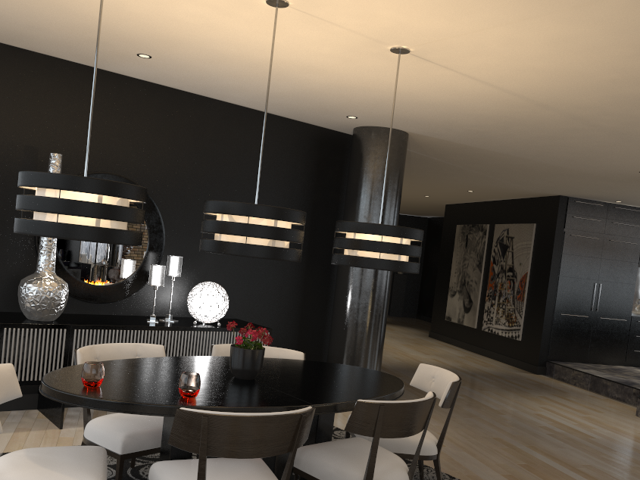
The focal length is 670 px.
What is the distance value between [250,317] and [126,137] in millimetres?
2020

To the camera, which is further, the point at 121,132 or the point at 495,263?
the point at 495,263

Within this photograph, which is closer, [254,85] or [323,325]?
[254,85]

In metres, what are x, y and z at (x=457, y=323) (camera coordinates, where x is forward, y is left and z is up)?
(12.63, -2.61, -1.59)

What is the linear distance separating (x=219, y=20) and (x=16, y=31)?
1.63 m

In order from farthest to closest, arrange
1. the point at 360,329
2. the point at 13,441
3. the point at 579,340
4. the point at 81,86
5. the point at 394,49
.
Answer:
the point at 579,340 → the point at 360,329 → the point at 81,86 → the point at 13,441 → the point at 394,49

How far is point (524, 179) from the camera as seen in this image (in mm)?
8905

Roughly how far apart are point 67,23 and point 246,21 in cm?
126

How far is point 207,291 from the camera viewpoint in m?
5.50

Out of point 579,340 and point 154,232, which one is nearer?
point 154,232

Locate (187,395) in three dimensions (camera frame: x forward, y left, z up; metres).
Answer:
(2.92, 0.59, -0.69)

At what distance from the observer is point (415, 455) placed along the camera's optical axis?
3447mm

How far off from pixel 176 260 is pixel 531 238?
22.4 feet

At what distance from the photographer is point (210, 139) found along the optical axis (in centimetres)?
604

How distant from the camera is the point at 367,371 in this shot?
4.16 m

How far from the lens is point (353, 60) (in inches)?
174

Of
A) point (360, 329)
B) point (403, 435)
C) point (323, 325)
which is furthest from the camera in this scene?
point (323, 325)

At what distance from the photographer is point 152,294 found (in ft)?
18.9

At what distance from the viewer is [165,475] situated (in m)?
2.89

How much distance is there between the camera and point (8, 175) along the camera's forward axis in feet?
16.4

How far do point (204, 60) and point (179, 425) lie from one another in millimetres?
2985

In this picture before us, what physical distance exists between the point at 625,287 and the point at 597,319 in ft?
2.31

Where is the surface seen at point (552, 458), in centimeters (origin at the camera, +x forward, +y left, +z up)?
(544, -192, -181)
